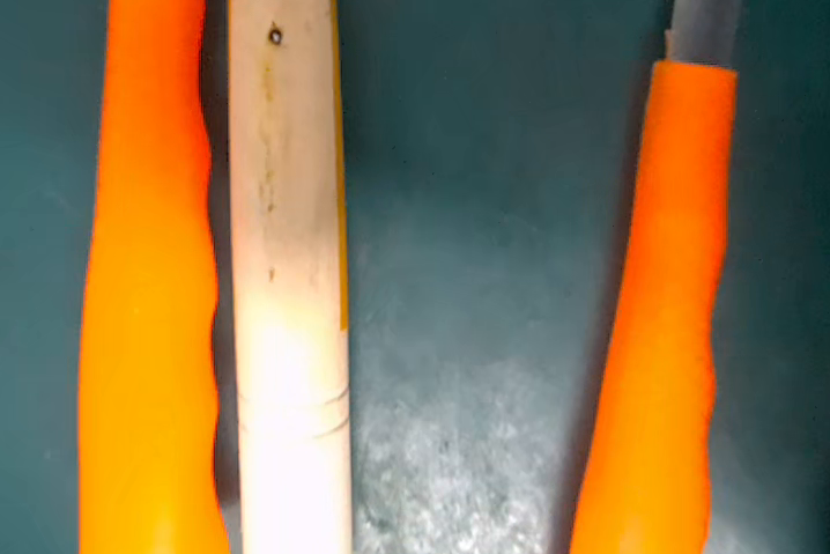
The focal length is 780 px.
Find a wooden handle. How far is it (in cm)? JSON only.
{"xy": [287, 143], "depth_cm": 14.5}
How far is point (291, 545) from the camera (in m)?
0.161
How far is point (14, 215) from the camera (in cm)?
17.4
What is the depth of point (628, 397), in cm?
15.9
